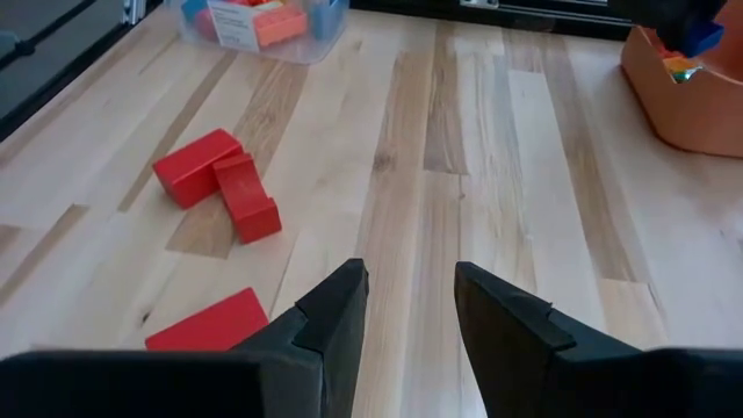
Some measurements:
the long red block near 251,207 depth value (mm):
264
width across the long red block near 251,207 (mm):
28
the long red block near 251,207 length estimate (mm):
66
